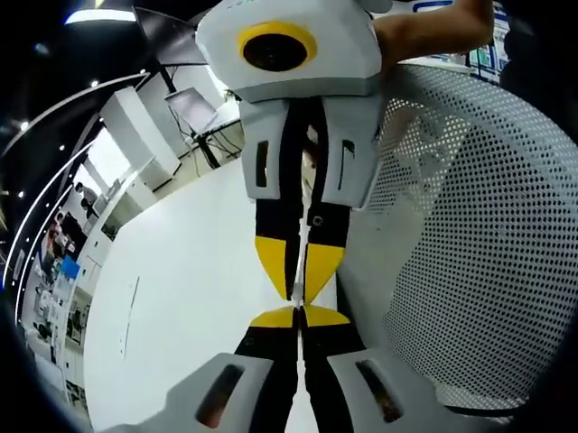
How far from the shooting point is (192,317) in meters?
0.303

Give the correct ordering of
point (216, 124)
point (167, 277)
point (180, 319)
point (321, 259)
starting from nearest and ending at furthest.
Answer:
point (321, 259) → point (180, 319) → point (167, 277) → point (216, 124)

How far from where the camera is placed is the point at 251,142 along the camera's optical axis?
9.9 cm

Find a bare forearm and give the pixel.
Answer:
(434, 32)

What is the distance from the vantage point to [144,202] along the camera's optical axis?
100.77 inches

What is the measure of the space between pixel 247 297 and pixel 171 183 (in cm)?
420.1

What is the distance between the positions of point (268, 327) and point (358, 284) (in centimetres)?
21.5

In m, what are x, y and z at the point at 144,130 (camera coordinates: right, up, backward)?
(-3.381, 1.970, -2.939)

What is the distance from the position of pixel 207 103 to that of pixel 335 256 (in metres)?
1.120

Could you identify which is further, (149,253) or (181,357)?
(149,253)

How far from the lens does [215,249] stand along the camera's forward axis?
41.1 cm

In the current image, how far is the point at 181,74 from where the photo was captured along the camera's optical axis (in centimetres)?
290.7

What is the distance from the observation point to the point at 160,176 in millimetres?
3564

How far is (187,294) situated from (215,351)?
0.507 feet

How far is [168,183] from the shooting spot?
141.23 inches

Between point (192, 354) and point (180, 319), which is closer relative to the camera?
point (192, 354)

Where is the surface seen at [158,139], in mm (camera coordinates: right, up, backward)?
(-3254, 1881, -3417)

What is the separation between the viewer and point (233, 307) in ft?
0.978

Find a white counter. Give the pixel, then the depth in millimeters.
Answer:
(181,298), 345 millimeters
